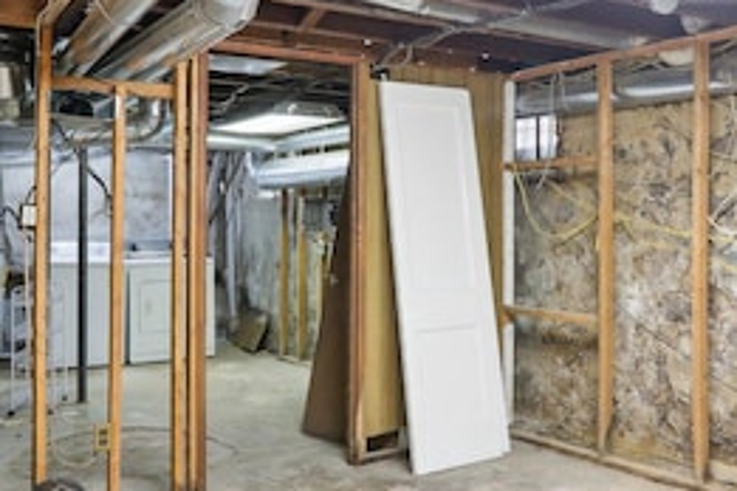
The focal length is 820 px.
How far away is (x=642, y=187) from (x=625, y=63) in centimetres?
69

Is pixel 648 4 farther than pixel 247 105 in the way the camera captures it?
No

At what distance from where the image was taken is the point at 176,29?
10.2 feet

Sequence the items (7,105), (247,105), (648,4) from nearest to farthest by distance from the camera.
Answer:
1. (648,4)
2. (7,105)
3. (247,105)

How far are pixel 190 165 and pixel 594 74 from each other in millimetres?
2218

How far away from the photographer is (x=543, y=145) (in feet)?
16.3

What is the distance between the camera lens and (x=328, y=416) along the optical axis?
205 inches

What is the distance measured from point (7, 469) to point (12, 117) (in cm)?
184

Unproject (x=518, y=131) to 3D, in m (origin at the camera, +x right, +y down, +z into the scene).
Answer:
(0.97, -0.73, 5.13)

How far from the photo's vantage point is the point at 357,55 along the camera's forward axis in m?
4.57

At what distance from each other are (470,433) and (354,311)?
94 centimetres

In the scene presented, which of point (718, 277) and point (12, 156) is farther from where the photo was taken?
point (12, 156)

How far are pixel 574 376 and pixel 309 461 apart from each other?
1595mm

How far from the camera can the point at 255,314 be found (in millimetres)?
8993

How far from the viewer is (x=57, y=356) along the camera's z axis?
757 cm

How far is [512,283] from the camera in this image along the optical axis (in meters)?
5.10

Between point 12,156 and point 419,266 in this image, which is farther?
point 12,156

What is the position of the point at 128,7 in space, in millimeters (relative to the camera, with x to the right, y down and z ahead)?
(-759, -785, 2855)

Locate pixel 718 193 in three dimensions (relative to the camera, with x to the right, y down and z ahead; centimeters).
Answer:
(177, -26, 391)

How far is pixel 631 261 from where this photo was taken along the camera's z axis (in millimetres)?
4389

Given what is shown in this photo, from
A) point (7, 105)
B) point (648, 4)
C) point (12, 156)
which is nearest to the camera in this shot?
point (648, 4)

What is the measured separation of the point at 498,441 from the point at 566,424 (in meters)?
0.48

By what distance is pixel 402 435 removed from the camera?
4967mm
